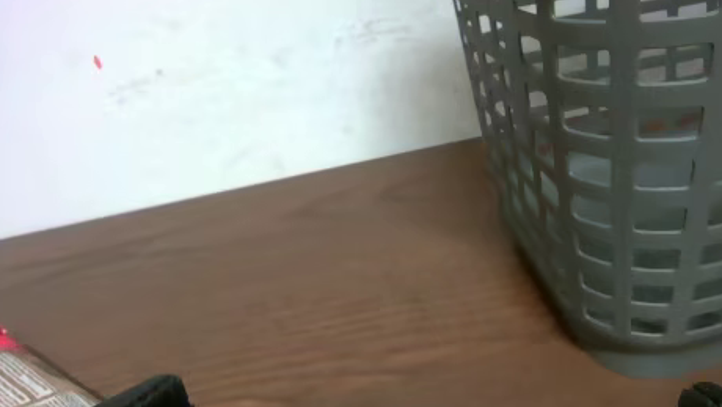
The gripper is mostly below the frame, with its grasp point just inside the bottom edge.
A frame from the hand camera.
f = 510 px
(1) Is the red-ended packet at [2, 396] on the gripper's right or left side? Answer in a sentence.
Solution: I'd say left.
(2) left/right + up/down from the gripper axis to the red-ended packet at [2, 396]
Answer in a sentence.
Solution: Move the gripper 0.256 m left and 0.152 m down.
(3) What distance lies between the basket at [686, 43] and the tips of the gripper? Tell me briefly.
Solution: 0.144 m from the fingertips.
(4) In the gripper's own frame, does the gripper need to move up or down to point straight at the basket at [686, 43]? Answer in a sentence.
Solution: To aim directly at the basket at [686, 43], the end effector must shift, in its own frame, up.
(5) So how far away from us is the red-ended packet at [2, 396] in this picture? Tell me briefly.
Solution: Somewhere near 0.301 m.
